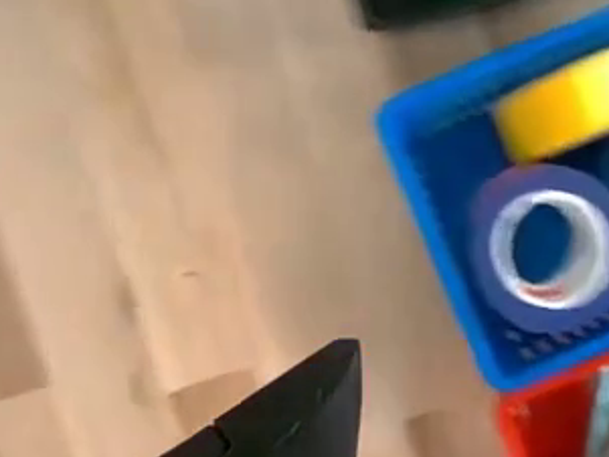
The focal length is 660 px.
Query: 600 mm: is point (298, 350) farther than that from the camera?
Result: no
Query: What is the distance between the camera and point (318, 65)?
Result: around 29.2 cm
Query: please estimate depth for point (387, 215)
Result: around 28.6 cm
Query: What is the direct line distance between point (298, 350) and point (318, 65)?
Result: around 12.4 cm
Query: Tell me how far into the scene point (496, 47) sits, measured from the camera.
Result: around 28.4 cm
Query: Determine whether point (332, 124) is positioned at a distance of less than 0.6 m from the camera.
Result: yes
